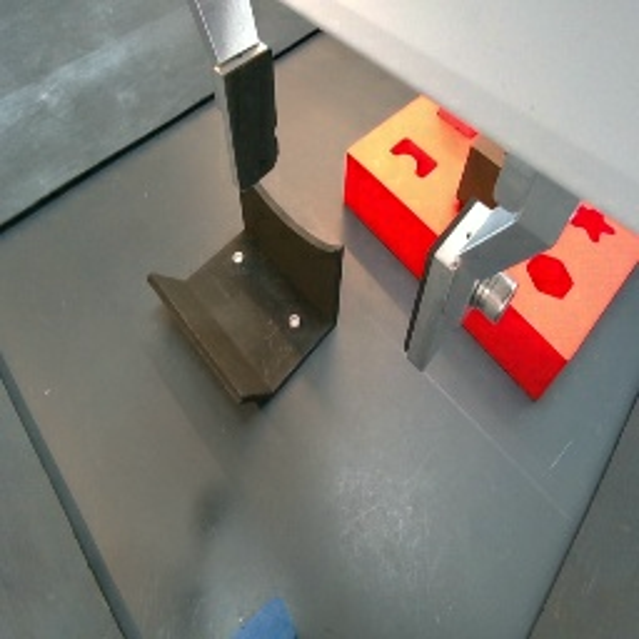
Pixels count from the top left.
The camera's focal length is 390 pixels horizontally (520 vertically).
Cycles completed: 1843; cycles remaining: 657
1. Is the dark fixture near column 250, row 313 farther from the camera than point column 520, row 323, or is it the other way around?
The dark fixture near column 250, row 313
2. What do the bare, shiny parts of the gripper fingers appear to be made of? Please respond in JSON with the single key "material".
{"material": "metal"}
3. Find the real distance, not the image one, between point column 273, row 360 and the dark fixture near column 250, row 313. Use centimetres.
About 4.1 centimetres
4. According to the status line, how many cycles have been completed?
1843 cycles
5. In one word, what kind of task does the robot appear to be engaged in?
Manipulation
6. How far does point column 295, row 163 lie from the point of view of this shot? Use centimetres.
About 43.8 centimetres
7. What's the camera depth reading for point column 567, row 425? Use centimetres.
About 30.6 centimetres
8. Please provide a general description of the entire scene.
The photograph looks down on a grey work surface from a camera mounted near a gripper, whose two fingers extend into the upper part of the view. A dark, curved holder with two light fasteners stands near the centre, and an orange-red block with shaped recesses lies to the right. A small part of a blue object is visible at the bottom edge.
